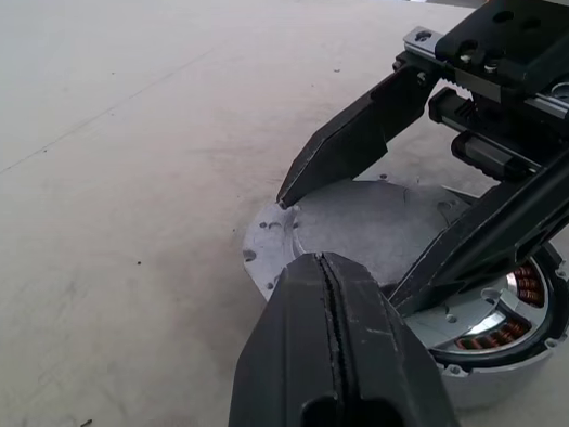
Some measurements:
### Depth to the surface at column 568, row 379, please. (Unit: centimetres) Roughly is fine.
14 centimetres

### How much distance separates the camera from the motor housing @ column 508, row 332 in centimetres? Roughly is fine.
13 centimetres

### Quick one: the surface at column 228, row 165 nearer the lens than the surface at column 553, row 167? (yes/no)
no

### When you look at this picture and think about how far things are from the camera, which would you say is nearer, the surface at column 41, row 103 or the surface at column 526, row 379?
the surface at column 526, row 379

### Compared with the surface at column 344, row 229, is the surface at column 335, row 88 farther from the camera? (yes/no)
yes

